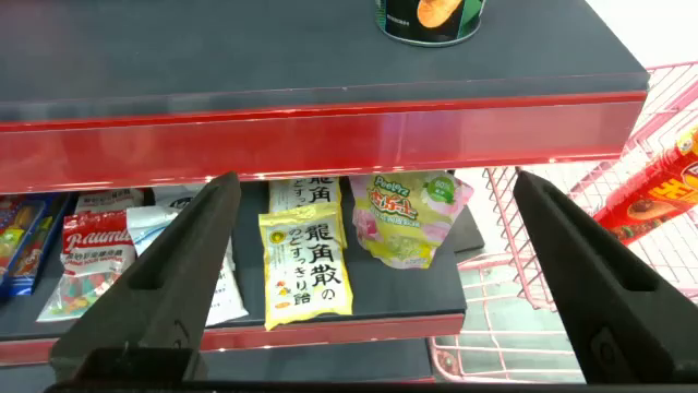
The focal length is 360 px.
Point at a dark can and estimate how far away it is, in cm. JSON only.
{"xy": [422, 22], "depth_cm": 19.4}
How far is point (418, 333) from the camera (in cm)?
54.0
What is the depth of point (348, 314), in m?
0.520
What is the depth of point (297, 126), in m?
0.182
